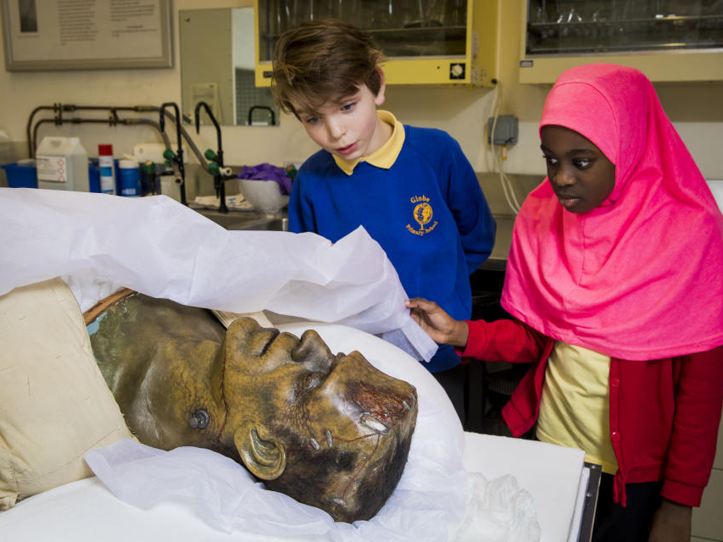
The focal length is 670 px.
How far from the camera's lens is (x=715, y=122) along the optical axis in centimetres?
239

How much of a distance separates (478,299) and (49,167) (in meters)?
1.95

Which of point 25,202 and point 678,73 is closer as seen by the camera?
point 25,202

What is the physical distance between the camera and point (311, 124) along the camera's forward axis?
134cm

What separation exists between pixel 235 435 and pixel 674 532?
2.60 ft

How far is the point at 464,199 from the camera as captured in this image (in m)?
1.59

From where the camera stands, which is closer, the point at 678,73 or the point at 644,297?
the point at 644,297

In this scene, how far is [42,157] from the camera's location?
2.93 metres

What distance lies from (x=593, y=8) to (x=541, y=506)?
187 cm

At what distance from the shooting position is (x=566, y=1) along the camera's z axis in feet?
7.41

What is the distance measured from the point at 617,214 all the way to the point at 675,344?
242mm

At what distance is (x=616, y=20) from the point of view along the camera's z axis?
2.20 metres

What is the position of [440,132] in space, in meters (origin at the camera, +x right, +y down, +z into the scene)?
(0.19, -0.33, 1.59)

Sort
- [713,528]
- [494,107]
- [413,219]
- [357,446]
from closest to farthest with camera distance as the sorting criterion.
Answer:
[357,446]
[413,219]
[713,528]
[494,107]

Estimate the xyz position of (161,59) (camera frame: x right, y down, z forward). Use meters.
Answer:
(-0.90, -0.95, 3.02)

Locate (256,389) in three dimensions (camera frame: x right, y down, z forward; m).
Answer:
(-0.13, 0.14, 0.81)

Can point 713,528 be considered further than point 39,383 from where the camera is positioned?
Yes

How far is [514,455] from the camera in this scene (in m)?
1.01

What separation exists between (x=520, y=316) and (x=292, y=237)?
550 mm

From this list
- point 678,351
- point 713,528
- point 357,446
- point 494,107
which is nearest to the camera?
point 357,446

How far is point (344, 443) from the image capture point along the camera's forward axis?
76cm

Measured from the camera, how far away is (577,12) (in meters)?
2.26

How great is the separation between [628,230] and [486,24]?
1.57m
